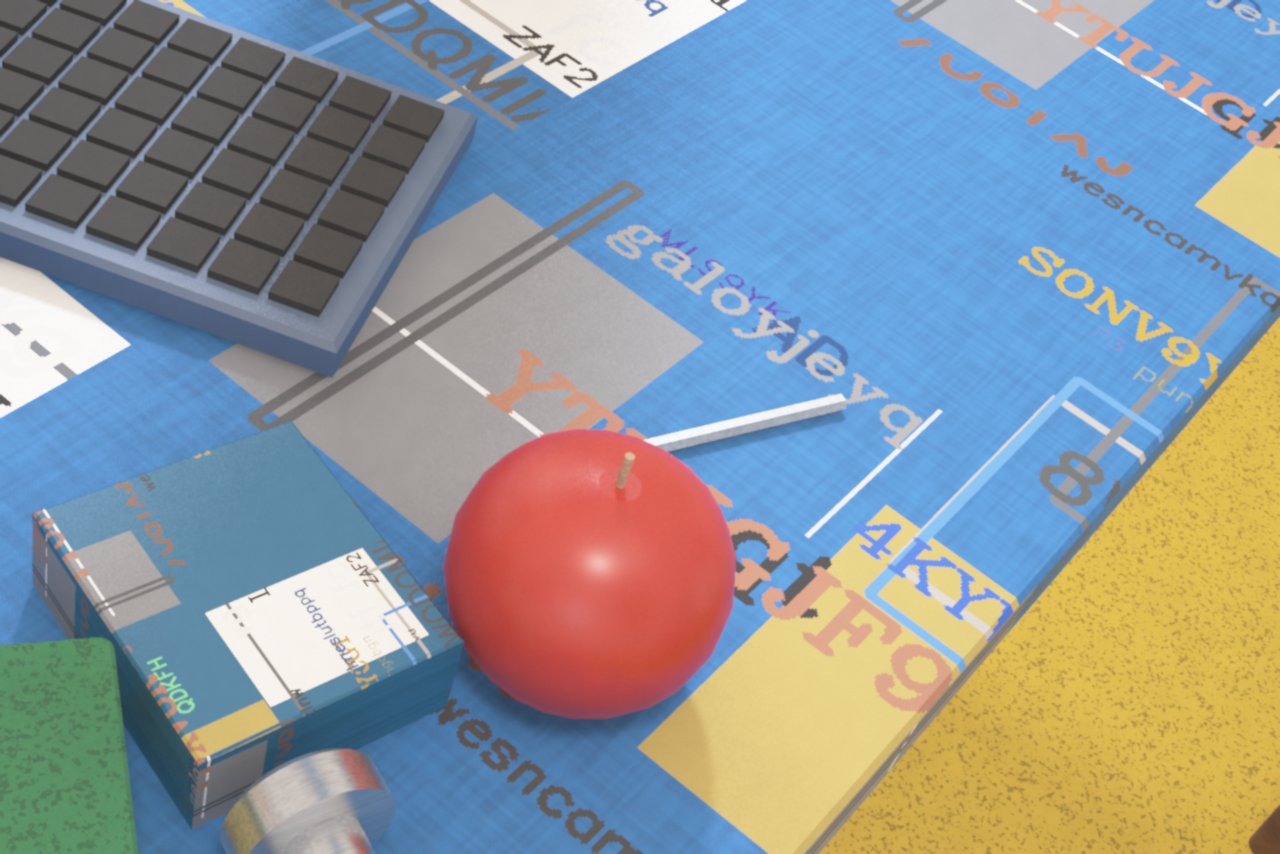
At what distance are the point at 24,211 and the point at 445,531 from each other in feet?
0.521

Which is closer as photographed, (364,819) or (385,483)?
(364,819)

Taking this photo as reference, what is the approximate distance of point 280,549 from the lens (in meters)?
0.450

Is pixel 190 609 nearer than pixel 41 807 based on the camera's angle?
No

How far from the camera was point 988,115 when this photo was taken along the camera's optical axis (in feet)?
2.352

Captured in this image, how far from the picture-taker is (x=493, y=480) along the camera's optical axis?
0.446 meters

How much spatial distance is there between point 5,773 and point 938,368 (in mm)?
335

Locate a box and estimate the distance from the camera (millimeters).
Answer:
[244, 614], 434 millimeters

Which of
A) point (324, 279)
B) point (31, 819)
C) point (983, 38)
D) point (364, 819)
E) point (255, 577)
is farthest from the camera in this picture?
point (983, 38)

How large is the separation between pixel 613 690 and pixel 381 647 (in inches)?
2.23

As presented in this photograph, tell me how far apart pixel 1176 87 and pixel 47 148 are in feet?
1.522

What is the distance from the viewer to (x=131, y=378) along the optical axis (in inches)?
20.32

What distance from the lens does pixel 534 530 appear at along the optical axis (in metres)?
0.430

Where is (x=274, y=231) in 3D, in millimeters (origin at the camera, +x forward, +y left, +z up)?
(547, 110, 59)

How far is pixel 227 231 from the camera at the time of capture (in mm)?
547

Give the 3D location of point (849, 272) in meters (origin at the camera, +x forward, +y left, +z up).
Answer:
(0.627, -0.072, 0.053)

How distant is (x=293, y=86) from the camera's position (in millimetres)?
598

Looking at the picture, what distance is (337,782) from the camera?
39.8 centimetres
